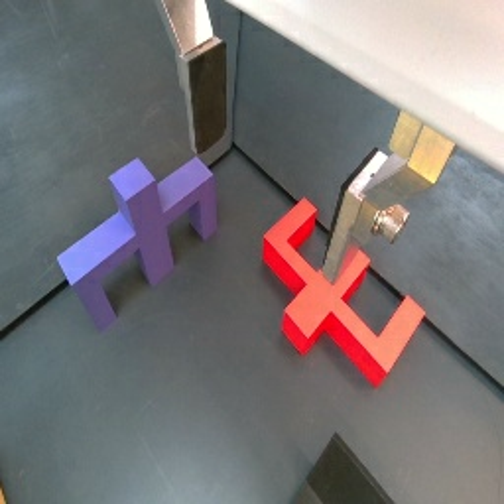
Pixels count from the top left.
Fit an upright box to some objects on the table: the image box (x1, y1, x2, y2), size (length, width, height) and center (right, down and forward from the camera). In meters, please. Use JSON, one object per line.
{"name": "purple plastic block", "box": [57, 158, 217, 329], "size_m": [0.152, 0.034, 0.100], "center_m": [-0.107, -0.016, 0.309]}
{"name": "red plastic block", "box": [264, 199, 425, 386], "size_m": [0.154, 0.101, 0.031], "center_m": [0.076, 0.036, 0.317]}

